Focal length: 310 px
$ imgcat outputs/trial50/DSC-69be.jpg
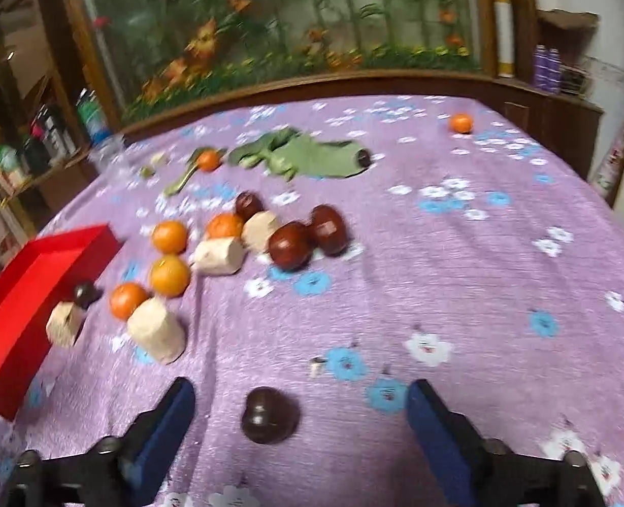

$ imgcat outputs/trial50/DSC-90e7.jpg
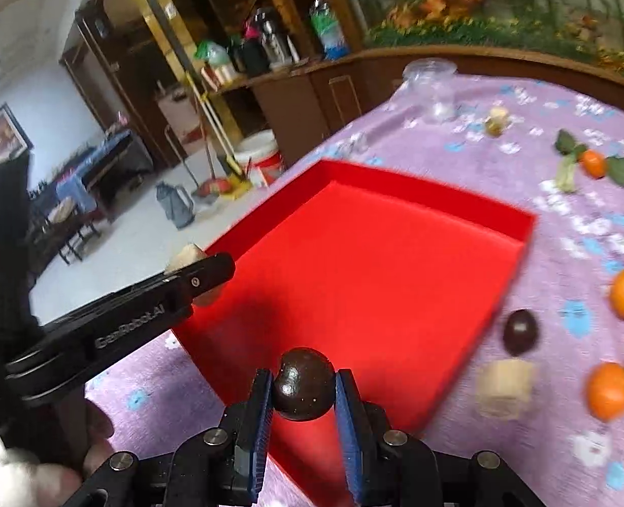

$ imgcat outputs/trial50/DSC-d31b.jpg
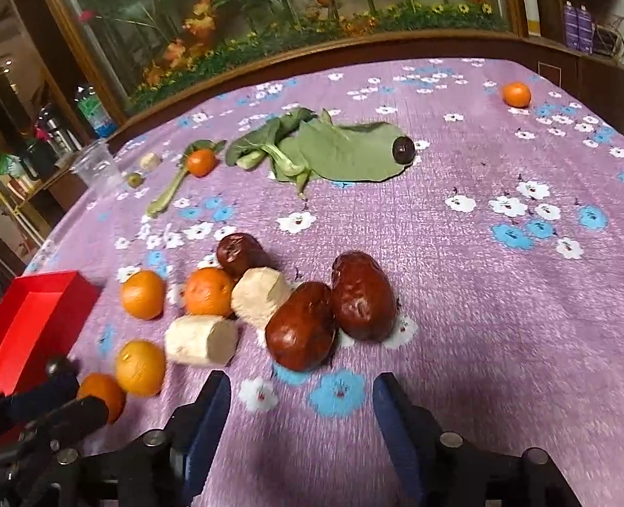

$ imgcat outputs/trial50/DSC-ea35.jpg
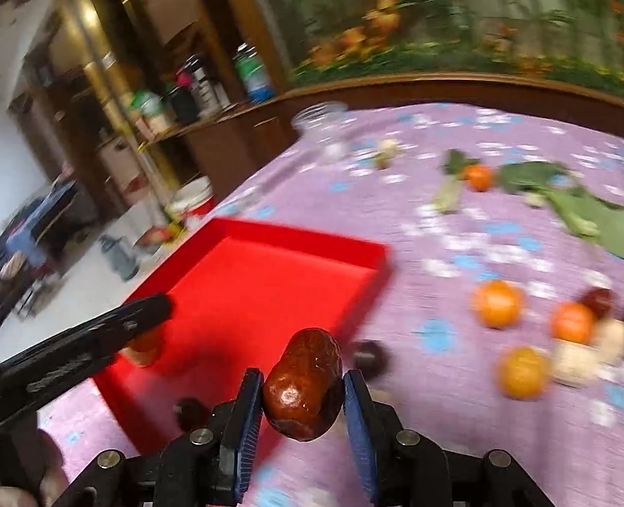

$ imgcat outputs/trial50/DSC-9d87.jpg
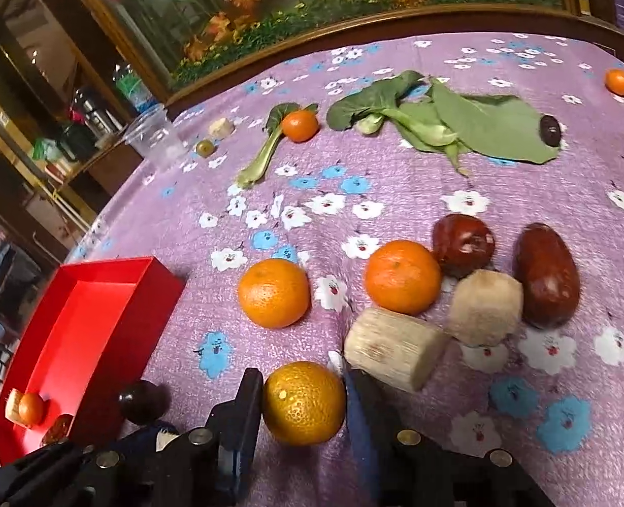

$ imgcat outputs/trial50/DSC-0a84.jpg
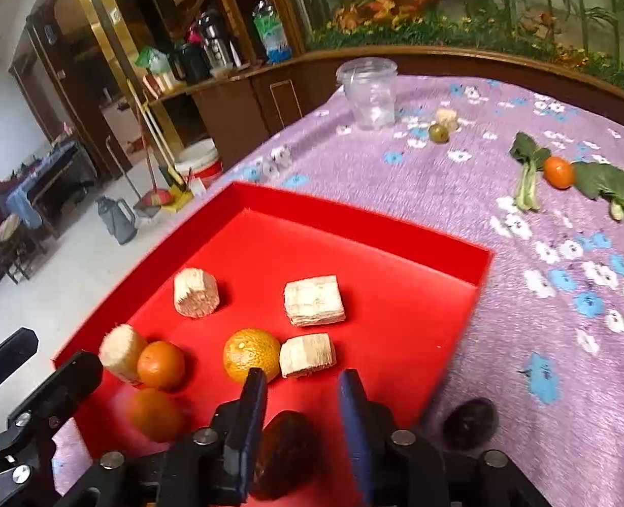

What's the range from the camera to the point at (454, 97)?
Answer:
Around 42.4 centimeters.
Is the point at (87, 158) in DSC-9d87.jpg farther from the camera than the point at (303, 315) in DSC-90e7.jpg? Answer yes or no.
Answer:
Yes.
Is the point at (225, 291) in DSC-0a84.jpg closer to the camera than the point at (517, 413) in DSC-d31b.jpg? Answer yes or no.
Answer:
No.
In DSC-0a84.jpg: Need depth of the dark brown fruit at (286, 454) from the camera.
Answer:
Around 11.4 centimeters.
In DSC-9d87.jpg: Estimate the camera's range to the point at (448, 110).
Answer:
Around 20.5 centimeters.
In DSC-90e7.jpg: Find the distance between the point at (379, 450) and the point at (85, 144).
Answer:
Around 491.5 centimeters.
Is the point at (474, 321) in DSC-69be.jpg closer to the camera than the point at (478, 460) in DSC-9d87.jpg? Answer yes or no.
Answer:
No.
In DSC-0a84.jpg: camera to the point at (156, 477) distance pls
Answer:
Around 5.6 centimeters.
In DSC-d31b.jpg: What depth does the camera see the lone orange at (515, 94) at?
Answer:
Around 27.5 centimeters.
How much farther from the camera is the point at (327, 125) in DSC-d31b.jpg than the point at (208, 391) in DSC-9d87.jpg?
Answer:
15.1 centimeters.
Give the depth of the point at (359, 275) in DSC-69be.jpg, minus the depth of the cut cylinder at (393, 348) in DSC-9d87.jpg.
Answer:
11.5 centimeters.
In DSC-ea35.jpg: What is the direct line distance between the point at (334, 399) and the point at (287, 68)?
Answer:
Around 156.3 centimeters.
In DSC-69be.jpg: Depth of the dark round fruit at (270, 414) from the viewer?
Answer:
Around 12.8 centimeters.
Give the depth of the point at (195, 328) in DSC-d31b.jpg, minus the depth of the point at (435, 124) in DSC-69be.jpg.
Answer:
-31.8 centimeters.
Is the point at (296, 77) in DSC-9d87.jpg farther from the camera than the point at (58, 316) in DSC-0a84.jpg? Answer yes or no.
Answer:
No.
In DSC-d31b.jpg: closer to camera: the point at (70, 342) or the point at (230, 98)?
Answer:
The point at (70, 342).
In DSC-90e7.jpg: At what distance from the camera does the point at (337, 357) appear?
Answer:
Around 19.3 centimeters.
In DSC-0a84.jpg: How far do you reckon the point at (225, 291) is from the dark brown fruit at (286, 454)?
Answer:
Around 14.1 centimeters.
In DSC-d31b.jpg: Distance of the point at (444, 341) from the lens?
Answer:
Around 13.3 centimeters.
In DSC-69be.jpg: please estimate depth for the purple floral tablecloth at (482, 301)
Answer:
Around 18.2 centimeters.
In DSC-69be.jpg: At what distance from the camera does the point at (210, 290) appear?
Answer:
Around 22.8 centimeters.
